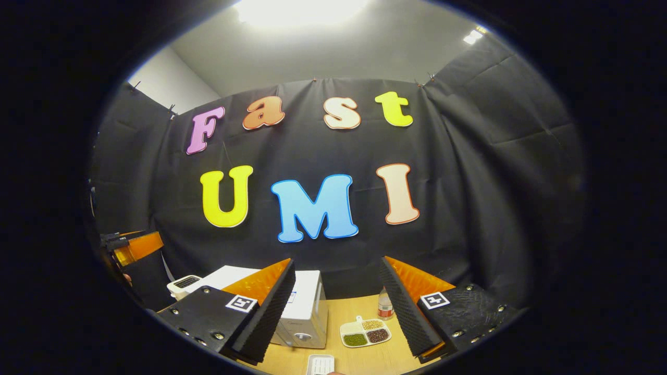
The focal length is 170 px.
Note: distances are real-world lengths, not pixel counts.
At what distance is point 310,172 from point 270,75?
166.9 cm

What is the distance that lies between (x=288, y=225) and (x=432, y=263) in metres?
0.701

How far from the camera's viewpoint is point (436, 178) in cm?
67.3

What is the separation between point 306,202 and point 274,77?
1783mm

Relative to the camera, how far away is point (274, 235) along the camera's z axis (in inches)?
25.78

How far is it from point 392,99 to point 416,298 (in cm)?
96.5

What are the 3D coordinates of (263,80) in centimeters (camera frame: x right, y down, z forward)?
(-82.6, -147.5, 140.0)

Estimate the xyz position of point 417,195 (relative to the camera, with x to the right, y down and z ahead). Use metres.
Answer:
(0.371, 0.022, 0.676)

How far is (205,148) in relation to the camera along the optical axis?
0.662 metres

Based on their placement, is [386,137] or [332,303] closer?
[332,303]

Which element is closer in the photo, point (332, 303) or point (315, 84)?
point (332, 303)

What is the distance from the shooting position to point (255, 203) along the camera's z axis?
2.176 feet

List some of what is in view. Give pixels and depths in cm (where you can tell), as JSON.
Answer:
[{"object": "small bottle", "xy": [385, 310], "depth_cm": 39.9}, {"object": "white ribbed dish", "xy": [320, 363]}]

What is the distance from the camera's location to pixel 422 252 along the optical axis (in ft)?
2.110

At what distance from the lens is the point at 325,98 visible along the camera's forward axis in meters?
0.737

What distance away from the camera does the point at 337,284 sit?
627mm

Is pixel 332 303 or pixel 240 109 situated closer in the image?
pixel 332 303

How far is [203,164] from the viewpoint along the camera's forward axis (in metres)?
0.652
